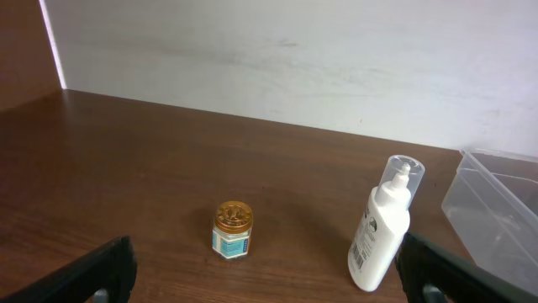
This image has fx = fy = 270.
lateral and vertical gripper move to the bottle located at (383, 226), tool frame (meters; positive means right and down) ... (0.098, 0.087)
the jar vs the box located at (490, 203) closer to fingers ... jar
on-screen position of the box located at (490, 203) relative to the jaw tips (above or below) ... above
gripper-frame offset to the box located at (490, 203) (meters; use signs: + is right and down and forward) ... (0.264, 0.125, 0.193)
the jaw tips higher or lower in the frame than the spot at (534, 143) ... lower
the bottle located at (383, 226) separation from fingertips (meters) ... 0.170
